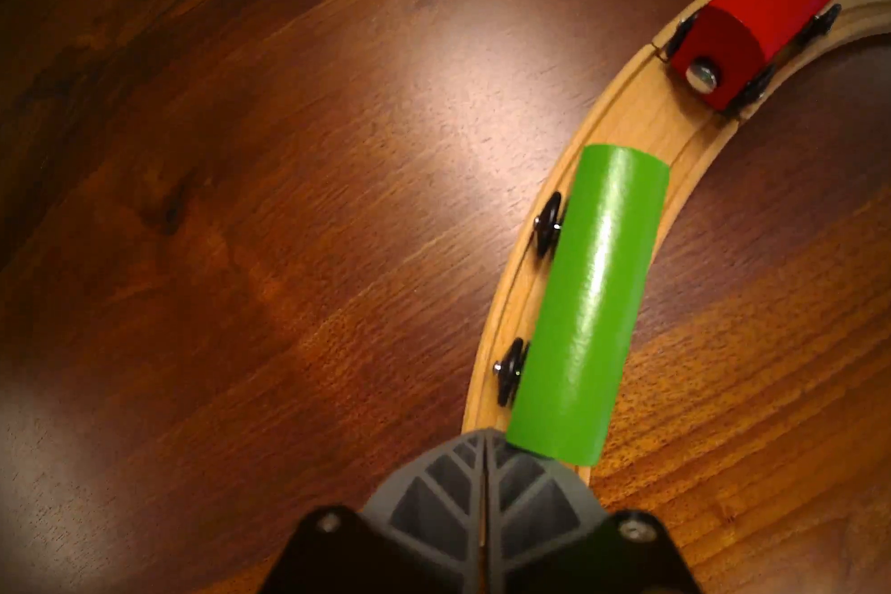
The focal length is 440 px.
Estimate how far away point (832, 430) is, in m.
0.135
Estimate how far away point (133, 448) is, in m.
0.148
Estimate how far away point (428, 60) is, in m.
0.144
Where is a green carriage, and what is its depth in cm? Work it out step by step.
Pixel: (588, 301)
Opposite edges: (536, 452), (617, 146)
Size in pixels = √((617 − 536)² + (452 − 146)²) = 317 px
Real size ≈ 7.6 cm
Depth = focal length × real size / size in pixels = 440 × 7.6 / 317 = 10.5 cm
